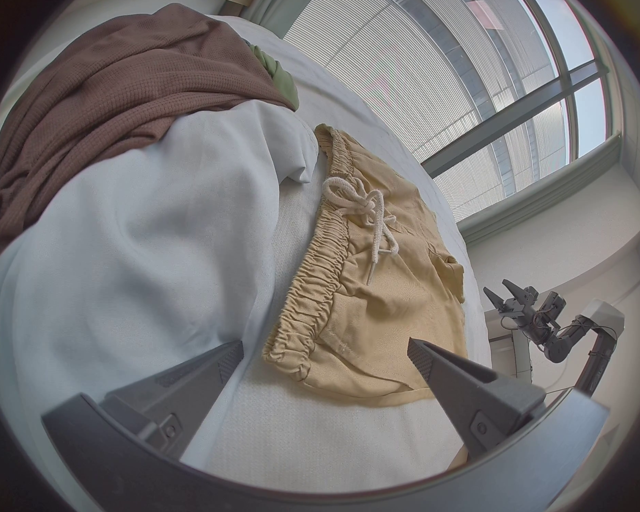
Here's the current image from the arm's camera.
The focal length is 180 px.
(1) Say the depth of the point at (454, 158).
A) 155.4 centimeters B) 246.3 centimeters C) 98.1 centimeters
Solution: C) 98.1 centimeters
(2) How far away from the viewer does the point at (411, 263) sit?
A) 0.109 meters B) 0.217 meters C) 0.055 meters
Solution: B) 0.217 meters
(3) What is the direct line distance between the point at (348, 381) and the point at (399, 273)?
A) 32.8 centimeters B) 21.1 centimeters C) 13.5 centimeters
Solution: C) 13.5 centimeters
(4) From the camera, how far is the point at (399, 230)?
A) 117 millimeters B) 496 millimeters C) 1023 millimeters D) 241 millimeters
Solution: D) 241 millimeters
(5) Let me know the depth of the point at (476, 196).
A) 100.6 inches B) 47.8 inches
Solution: B) 47.8 inches
